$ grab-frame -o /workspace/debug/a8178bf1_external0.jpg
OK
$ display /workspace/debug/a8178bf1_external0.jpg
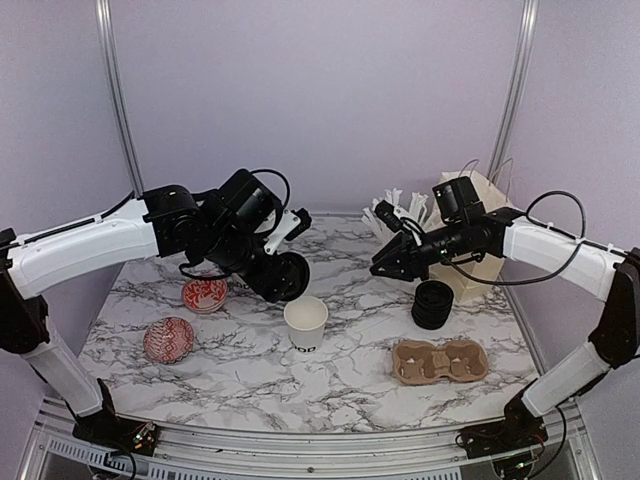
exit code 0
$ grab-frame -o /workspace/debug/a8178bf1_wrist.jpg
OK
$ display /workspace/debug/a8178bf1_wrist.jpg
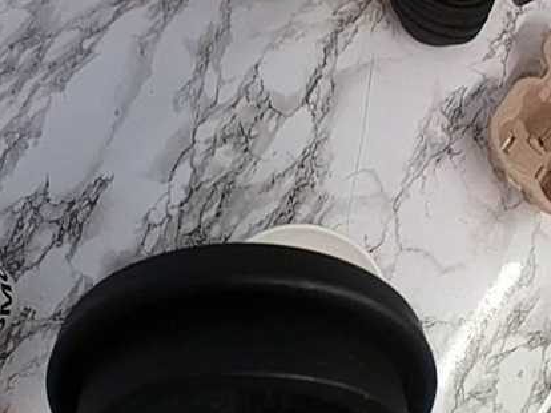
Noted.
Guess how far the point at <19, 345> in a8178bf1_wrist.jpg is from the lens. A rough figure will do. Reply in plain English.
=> 30 cm or so.
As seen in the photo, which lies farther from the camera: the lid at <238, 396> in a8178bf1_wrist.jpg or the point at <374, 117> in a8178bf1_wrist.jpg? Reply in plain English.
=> The point at <374, 117> in a8178bf1_wrist.jpg lies farther out.
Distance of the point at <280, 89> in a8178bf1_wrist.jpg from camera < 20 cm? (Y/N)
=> N
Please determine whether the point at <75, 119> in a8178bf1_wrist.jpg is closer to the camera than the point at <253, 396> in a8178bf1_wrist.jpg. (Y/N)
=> N
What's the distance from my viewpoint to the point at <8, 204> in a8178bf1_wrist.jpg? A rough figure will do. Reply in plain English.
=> 32 cm or so.
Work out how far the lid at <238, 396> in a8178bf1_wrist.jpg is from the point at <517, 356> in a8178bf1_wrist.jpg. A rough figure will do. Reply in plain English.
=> approx 32 cm
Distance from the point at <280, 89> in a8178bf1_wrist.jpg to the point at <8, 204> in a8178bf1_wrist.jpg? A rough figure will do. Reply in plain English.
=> Approximately 24 cm.
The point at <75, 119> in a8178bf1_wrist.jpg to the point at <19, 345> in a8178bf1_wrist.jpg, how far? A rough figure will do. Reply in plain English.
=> 19 cm
